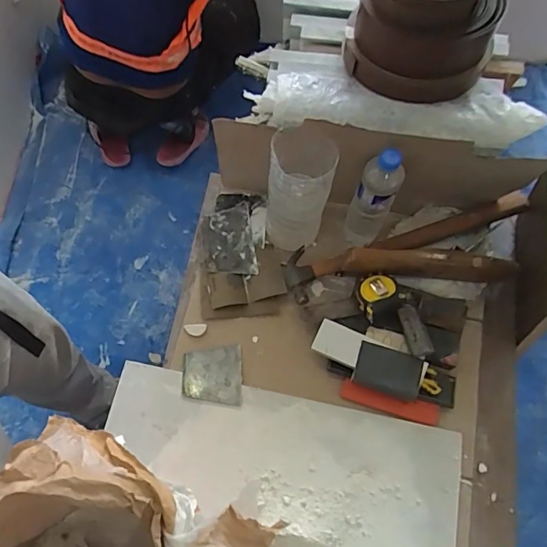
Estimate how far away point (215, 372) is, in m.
0.78
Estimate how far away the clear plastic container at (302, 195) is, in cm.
77.1
